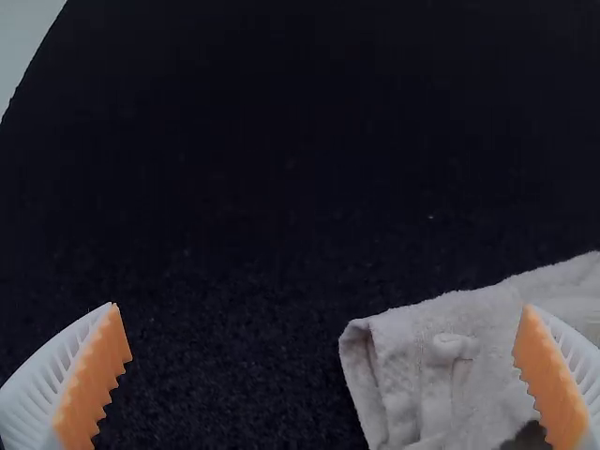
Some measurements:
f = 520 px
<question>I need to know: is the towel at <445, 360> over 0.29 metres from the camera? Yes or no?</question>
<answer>no</answer>
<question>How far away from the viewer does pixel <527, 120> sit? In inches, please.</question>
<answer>approximately 16.0 inches</answer>
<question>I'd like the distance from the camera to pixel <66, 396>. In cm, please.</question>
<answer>approximately 8.0 centimetres</answer>
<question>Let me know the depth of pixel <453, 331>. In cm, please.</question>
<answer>approximately 21.2 centimetres</answer>
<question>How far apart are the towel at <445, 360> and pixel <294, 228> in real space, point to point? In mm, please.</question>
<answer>approximately 130 millimetres</answer>
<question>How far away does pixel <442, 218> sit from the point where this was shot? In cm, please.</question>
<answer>approximately 31.1 centimetres</answer>
